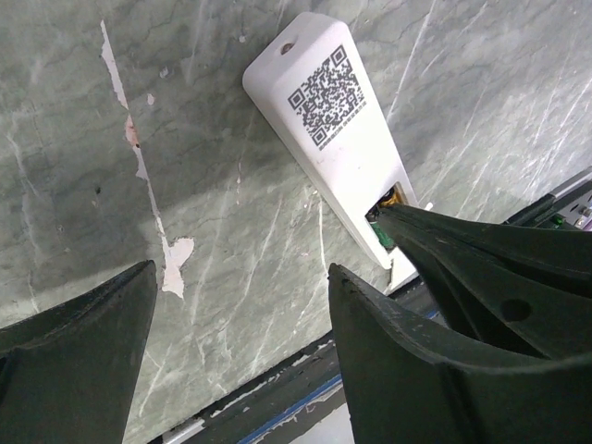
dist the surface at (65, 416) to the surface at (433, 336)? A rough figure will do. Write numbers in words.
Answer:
seventy-six millimetres
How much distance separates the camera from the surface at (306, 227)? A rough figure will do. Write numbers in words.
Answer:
two hundred four millimetres
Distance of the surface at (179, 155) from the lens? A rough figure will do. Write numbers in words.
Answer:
one hundred thirty-nine millimetres
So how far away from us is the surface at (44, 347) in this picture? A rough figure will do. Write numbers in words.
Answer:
sixty-eight millimetres
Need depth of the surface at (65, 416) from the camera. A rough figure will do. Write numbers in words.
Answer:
seventy-four millimetres
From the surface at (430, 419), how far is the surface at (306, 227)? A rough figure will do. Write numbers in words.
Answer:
one hundred forty-two millimetres
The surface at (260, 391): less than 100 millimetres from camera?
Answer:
no
